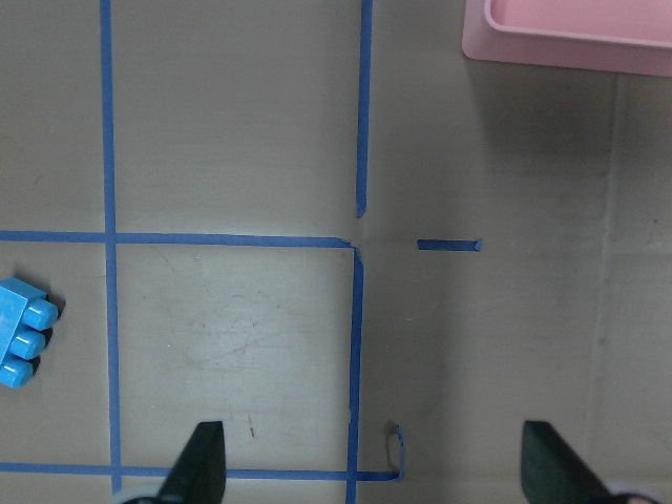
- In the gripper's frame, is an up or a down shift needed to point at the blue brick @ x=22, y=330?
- It's down.
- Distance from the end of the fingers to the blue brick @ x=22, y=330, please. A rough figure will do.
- Around 0.43 m, I'd say.
